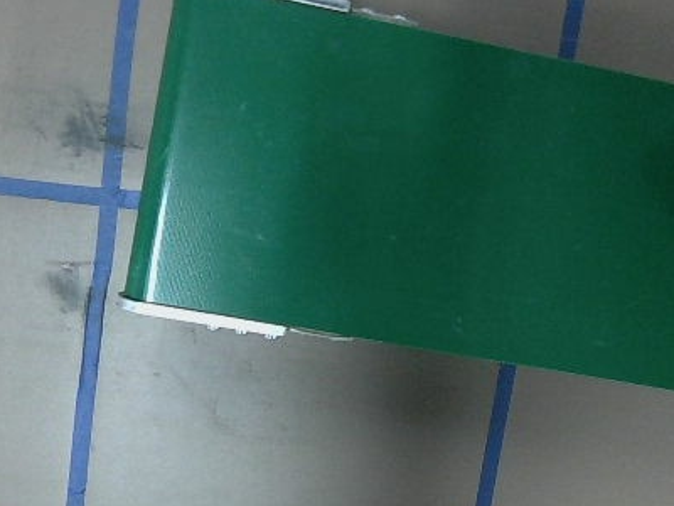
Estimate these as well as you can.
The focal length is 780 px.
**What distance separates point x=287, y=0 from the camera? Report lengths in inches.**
14.1

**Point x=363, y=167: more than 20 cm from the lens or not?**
Yes.

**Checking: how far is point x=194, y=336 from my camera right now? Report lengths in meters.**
0.446

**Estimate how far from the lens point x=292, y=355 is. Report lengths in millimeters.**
452

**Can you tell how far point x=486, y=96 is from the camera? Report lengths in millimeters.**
373

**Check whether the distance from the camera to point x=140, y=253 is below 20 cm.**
No.

